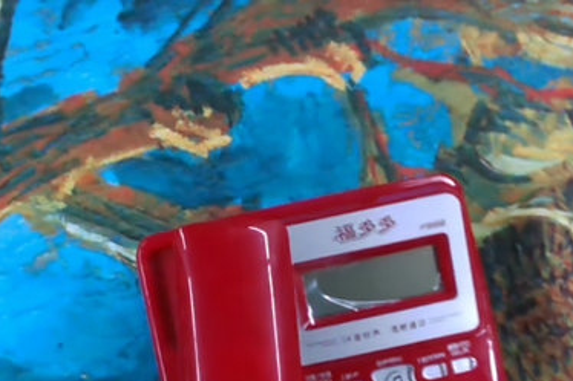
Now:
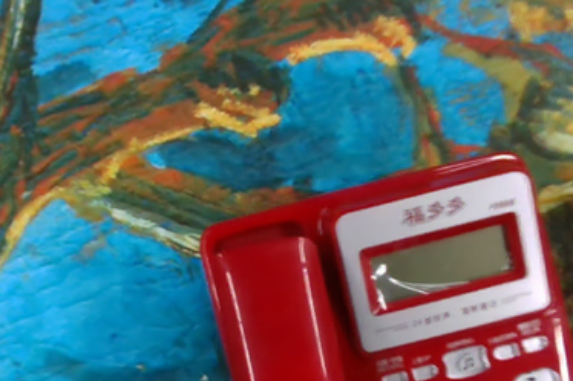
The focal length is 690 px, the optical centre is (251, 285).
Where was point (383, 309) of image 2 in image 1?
[312, 325]
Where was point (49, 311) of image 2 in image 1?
[1, 320]
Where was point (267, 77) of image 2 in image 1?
[220, 99]
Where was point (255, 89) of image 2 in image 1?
[208, 111]
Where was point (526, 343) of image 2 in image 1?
[454, 364]
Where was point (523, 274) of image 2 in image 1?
[453, 295]
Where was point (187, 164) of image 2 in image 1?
[140, 182]
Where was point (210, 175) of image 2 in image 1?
[162, 192]
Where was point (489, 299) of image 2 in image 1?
[418, 318]
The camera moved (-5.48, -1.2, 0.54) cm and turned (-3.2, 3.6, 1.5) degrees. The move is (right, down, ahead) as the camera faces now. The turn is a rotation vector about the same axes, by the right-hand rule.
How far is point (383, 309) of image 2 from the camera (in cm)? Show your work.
Match in image 1: (312, 325)
Lens distortion: small
Corrected for the turn = (312, 325) rotated by (3.2, -3.6, -1.5) degrees = (269, 285)
Parallax in x = 269 - 383 = -114 px
Pixels from centre = 269 - 251 = 18 px
Depth = (focal length * move right - pixels from centre * move ahead) / parallax = (690 * (-5.48) - 18 * 0.54) / (-114) = (-3781.2 - 9.72) / (-114) = -3790.92 / (-114) = 33.3 cm
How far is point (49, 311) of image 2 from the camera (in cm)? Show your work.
Match in image 1: (1, 320)
Lens distortion: small
Corrected for the turn = (1, 320) rotated by (3.2, -3.6, -1.5) degrees = (-48, 289)
Parallax in x = -48 - 49 = -97 px
Pixels from centre = -48 - 251 = -299 px
Depth = (focal length * move right - pixels from centre * move ahead) / parallax = (690 * (-5.48) - (-299) * 0.54) / (-97) = (-3781.2 - (-161.46)) / (-97) = -3619.74 / (-97) = 37.3 cm
